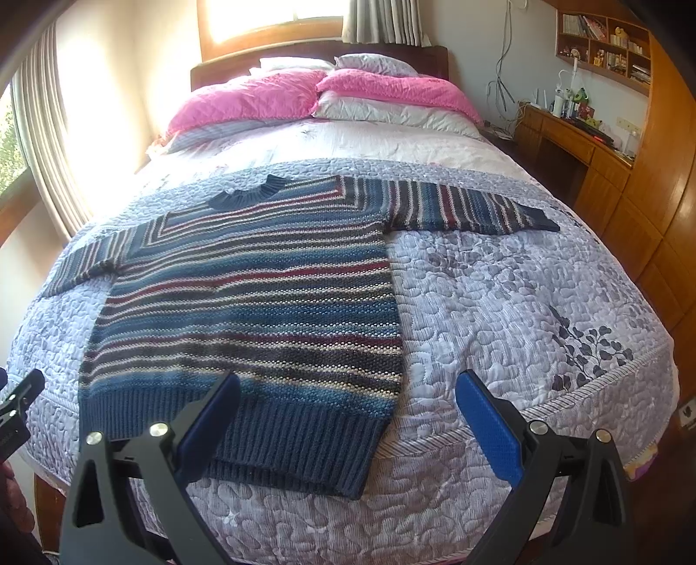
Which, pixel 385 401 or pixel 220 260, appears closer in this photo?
pixel 385 401

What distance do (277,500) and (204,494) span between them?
0.267ft

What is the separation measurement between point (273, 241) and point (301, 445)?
11.88 inches

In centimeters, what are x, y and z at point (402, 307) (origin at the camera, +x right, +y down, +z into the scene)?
(6.4, 1.3, 31.5)

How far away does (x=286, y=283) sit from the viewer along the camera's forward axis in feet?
1.13

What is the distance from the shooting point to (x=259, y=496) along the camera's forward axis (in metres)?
0.19

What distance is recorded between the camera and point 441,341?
28.0 centimetres

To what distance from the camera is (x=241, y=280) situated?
35.4cm

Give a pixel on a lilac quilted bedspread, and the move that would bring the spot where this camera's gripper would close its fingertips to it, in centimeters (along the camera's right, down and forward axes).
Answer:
[522, 304], offset (23.7, -2.6, 18.0)

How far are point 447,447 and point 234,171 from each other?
76.0 centimetres

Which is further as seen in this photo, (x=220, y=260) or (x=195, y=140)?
(x=195, y=140)

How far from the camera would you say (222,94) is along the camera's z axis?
0.77m

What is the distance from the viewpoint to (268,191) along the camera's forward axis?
52.0cm

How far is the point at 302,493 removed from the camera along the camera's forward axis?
19.6 centimetres

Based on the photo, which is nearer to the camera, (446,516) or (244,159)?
(446,516)

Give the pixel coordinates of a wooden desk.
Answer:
(565, 134)

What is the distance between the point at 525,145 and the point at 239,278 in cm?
230.9

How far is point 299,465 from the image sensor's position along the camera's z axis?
205mm

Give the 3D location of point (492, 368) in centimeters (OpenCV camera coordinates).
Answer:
(15.9, 8.0, 25.7)
